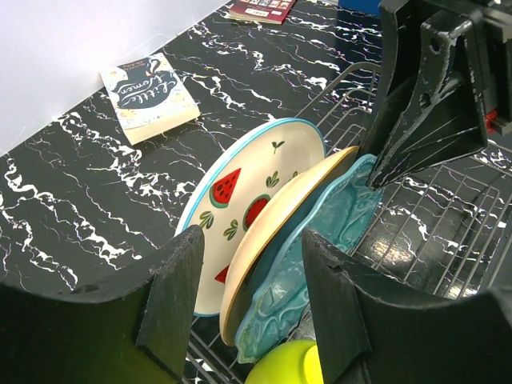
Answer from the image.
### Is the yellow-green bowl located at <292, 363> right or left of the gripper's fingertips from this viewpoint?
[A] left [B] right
B

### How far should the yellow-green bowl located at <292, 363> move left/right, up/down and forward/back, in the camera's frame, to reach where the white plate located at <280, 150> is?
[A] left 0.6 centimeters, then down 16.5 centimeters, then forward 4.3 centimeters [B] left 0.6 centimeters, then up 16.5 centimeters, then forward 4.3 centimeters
B

